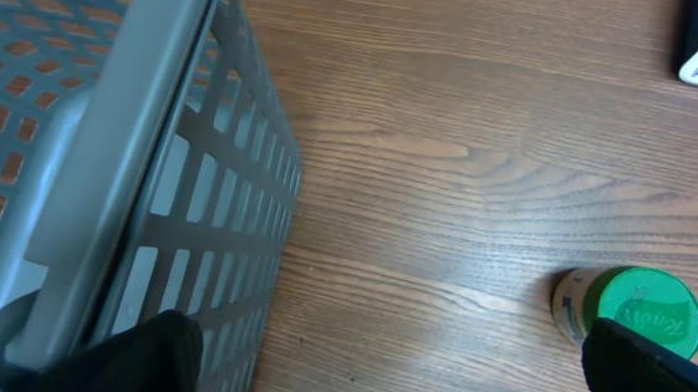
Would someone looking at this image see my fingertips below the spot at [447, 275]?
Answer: yes
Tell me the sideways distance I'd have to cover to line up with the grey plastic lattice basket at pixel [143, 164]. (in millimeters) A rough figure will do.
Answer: 50 millimeters to the left
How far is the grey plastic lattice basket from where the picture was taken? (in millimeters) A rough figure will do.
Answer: 84 millimeters
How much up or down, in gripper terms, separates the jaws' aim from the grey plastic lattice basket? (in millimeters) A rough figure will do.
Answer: 40 millimeters up
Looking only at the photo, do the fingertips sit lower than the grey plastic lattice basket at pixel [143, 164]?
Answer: yes
